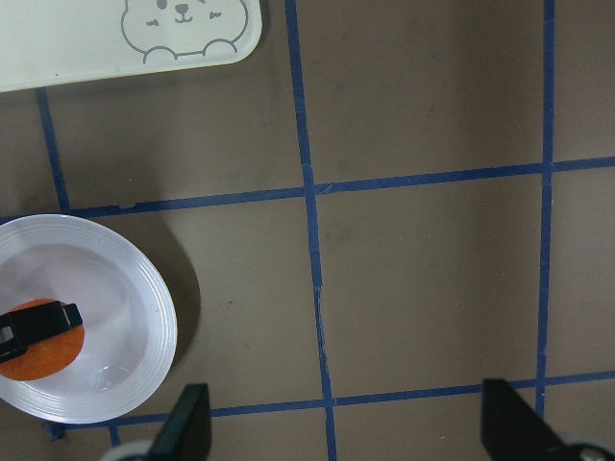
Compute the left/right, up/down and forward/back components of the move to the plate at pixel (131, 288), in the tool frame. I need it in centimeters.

Shift 19.4 cm to the left, 2.7 cm down and 28.9 cm forward.

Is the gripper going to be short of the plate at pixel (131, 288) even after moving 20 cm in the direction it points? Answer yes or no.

Yes.

